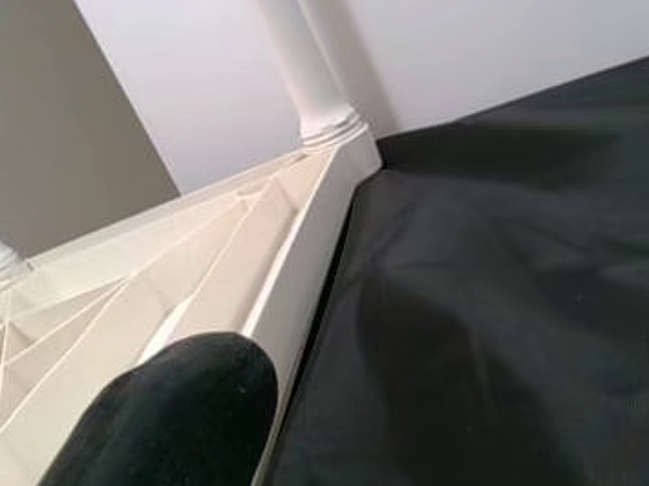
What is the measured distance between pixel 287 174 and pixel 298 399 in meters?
0.283

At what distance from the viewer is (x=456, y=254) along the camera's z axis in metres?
0.412

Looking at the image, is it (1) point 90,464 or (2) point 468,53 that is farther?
(2) point 468,53

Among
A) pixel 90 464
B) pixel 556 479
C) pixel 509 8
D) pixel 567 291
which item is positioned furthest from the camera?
pixel 509 8

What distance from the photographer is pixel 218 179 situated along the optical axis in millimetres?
680

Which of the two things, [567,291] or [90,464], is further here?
[567,291]

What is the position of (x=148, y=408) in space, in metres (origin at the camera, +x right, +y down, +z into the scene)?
(-0.018, 0.017, 0.080)

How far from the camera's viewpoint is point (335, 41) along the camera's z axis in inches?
24.80

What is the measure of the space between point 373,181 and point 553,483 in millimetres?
369

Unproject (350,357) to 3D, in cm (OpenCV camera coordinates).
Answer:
(1.2, 5.4, 34.8)

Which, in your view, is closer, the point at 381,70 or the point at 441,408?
the point at 441,408

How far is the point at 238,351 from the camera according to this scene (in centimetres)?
9.6

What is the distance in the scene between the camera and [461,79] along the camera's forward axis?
2.032 ft

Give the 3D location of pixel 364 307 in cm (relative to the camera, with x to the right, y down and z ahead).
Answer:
(2.2, 3.4, 39.1)

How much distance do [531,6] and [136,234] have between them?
0.366 m

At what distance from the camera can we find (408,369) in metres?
0.321

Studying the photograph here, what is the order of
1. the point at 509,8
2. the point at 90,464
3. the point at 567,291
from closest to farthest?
1. the point at 90,464
2. the point at 567,291
3. the point at 509,8

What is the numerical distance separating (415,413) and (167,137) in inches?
18.11

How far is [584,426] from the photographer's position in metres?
0.251

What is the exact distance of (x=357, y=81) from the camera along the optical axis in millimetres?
642

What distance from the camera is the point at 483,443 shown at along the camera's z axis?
26.3cm

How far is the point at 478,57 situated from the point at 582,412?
16.25 inches

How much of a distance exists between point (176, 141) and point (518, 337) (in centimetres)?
44.7
